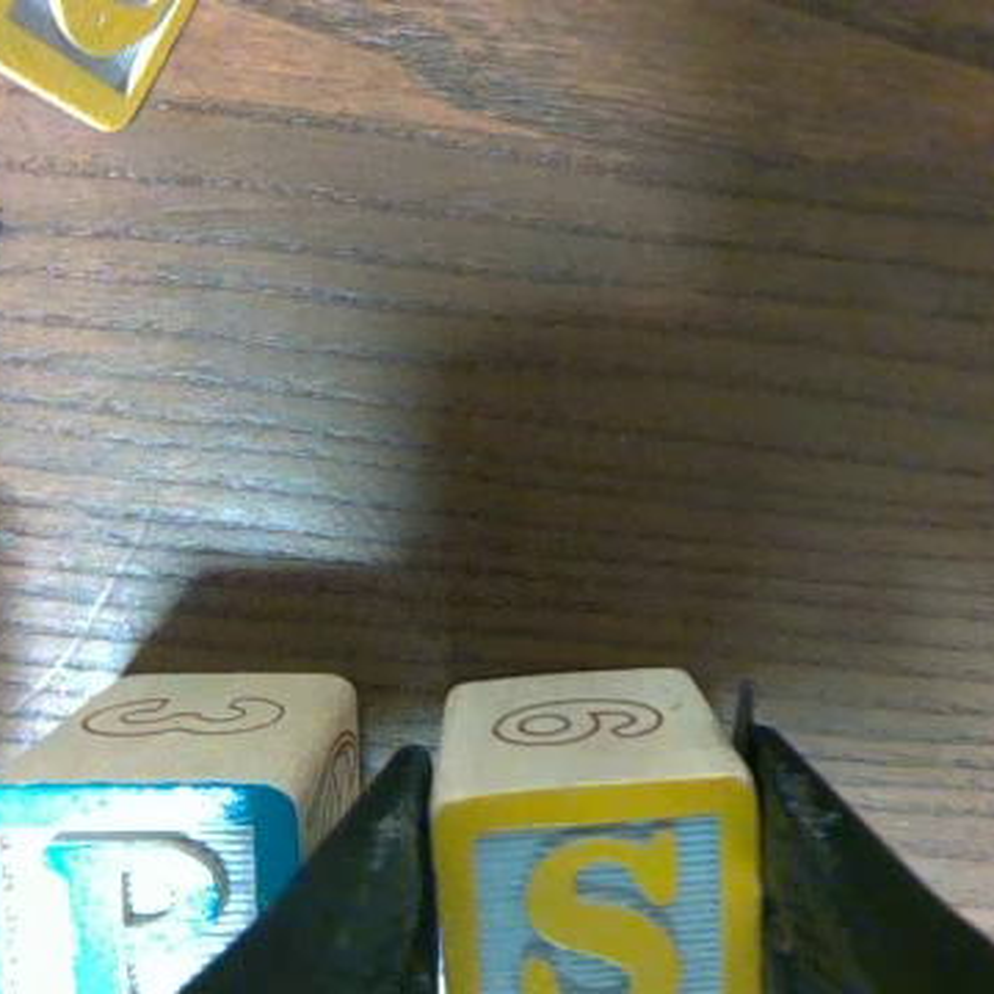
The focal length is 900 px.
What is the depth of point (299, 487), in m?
0.11
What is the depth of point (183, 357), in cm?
10.3
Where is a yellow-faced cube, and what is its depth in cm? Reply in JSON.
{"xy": [592, 802], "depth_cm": 8.0}
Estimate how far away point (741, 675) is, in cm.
11.1
